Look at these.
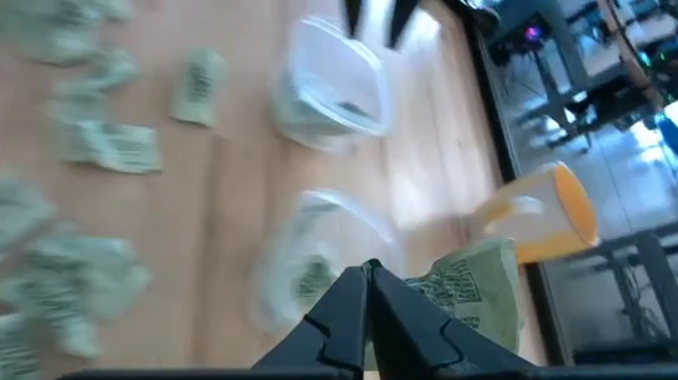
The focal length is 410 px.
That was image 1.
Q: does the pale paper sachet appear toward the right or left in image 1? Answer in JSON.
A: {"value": "left"}
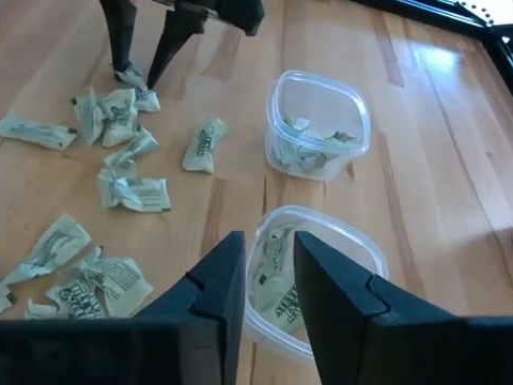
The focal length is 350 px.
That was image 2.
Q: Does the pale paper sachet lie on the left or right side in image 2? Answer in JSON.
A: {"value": "left"}
